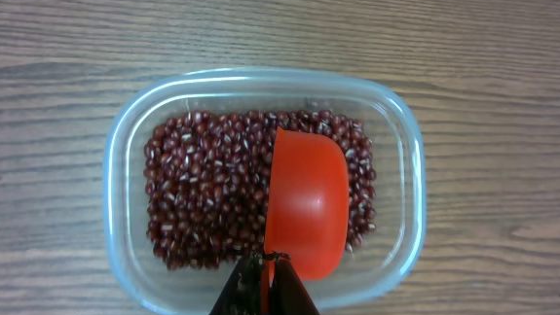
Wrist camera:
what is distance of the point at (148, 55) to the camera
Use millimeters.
209 mm.

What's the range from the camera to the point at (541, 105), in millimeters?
277 mm.

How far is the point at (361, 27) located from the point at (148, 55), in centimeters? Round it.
16 cm.

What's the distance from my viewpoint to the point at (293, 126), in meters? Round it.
0.19 m.

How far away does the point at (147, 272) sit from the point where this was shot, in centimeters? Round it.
20 cm.

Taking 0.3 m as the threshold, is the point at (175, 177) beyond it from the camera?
No.

